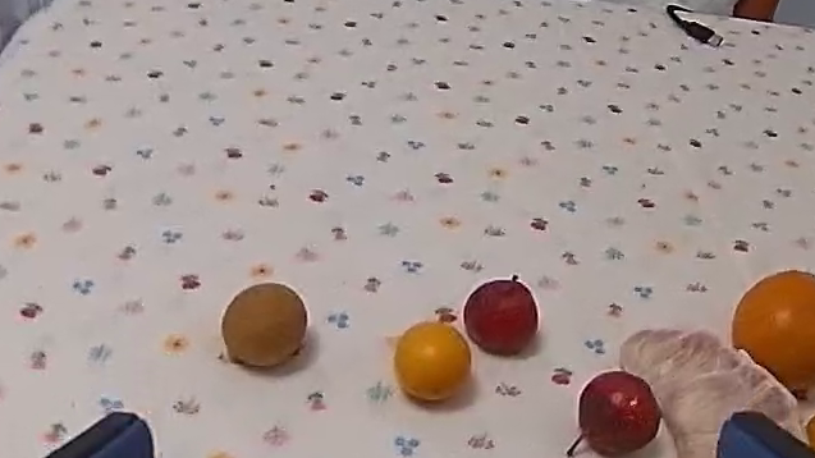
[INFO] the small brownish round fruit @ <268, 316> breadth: 3 cm
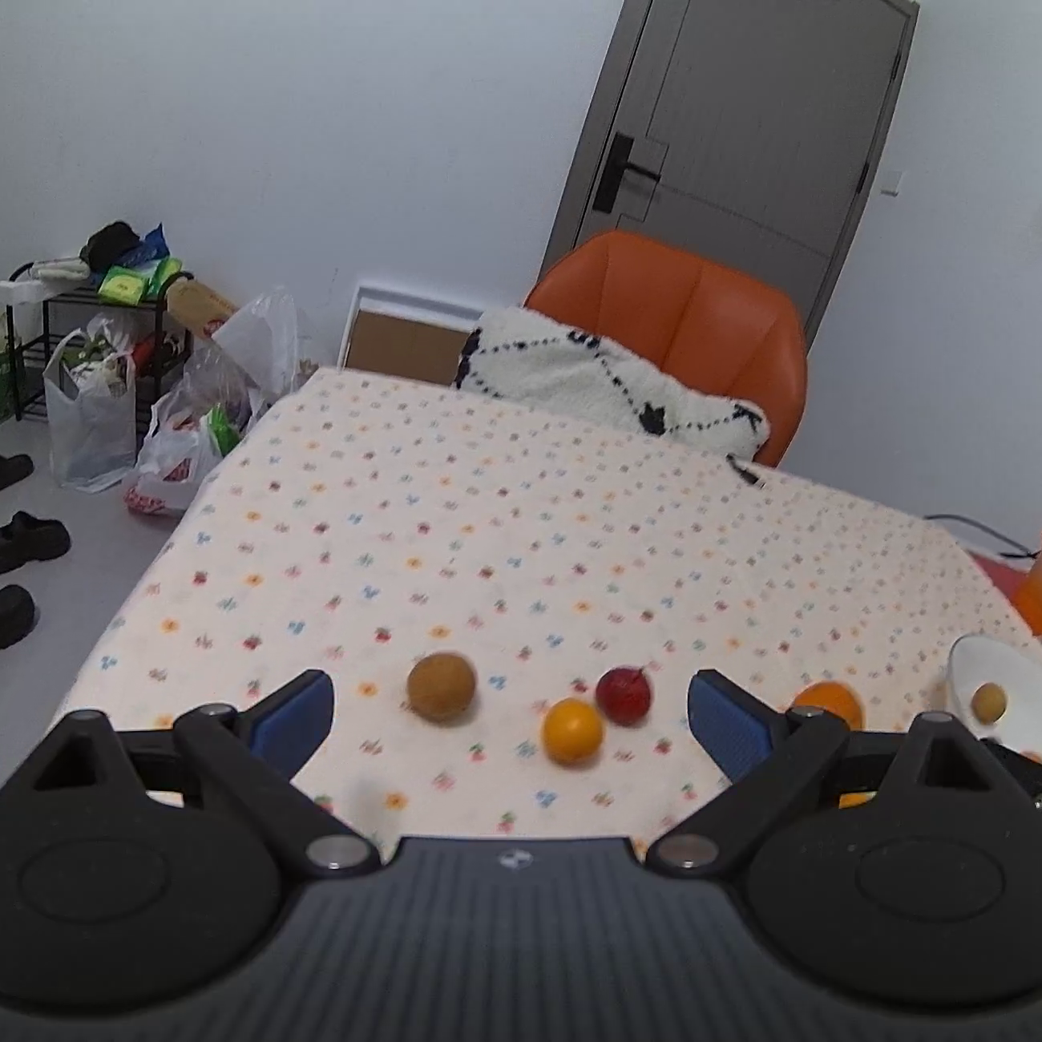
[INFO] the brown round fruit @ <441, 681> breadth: 3 cm
